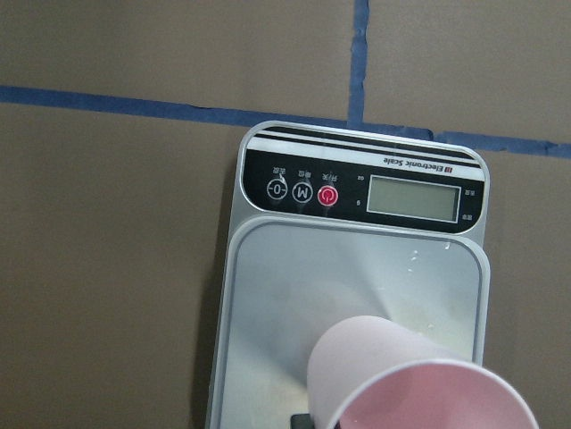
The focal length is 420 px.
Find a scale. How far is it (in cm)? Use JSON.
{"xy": [353, 222], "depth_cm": 23.4}
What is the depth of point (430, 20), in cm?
26.4
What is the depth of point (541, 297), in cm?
26.6
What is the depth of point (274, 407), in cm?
22.0
